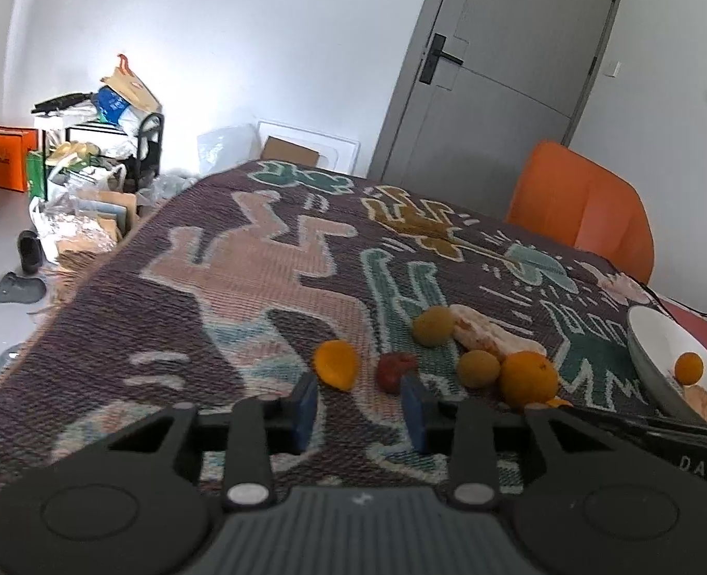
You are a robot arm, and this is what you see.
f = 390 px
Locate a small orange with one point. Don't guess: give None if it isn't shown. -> (689, 367)
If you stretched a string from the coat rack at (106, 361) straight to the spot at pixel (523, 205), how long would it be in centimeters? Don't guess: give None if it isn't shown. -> None
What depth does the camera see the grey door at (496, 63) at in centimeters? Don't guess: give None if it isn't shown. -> roughly 141.6 centimeters
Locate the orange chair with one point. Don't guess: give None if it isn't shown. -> (582, 208)
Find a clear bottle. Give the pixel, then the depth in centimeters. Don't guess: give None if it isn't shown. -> None
